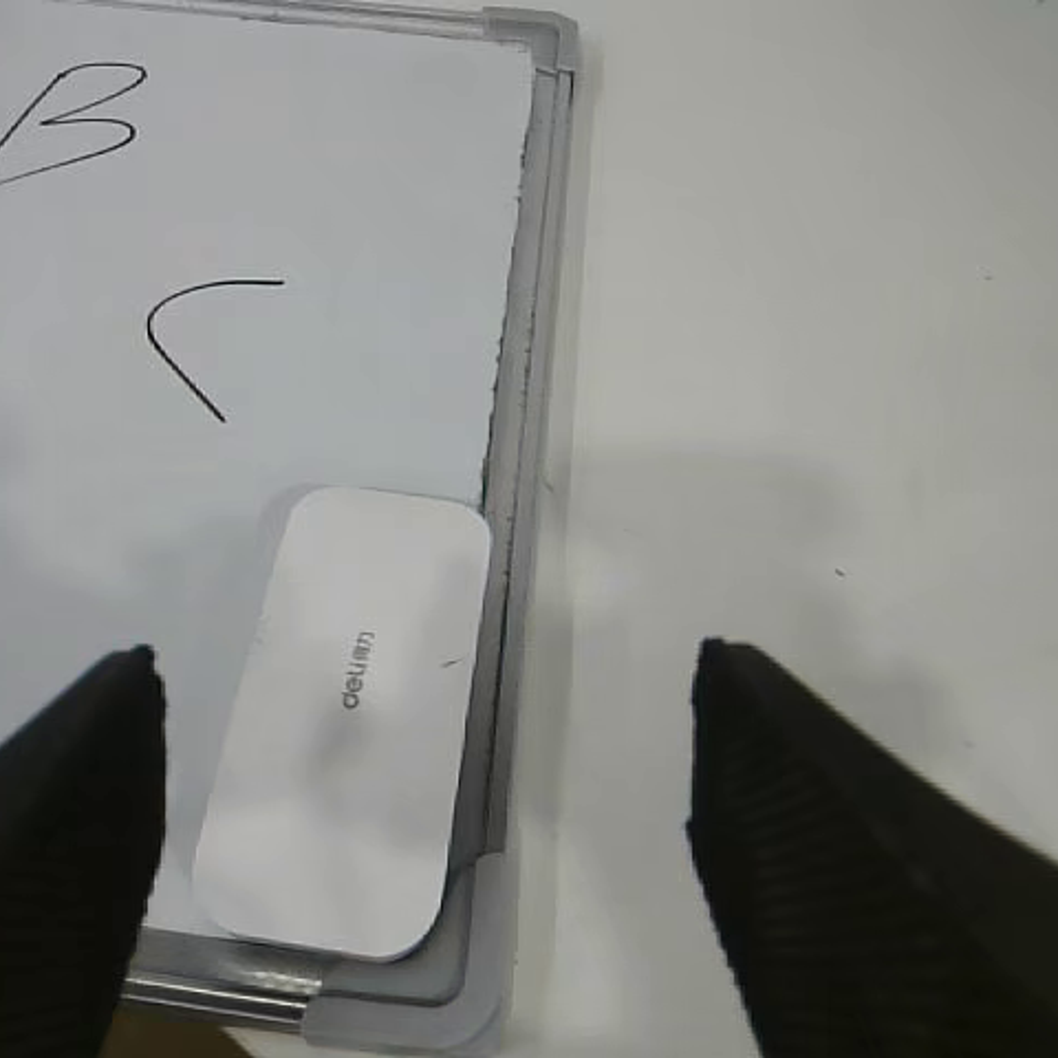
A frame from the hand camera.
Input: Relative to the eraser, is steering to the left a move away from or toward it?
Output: toward
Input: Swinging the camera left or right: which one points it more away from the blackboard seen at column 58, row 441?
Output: right
